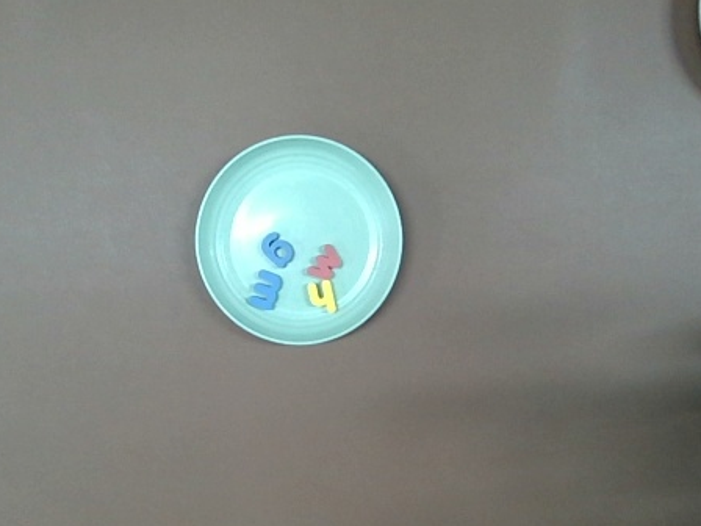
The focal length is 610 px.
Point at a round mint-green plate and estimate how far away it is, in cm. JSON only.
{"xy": [294, 196], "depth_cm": 59.3}
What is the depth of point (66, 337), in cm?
62.1
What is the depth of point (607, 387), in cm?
63.3
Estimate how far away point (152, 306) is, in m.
0.616
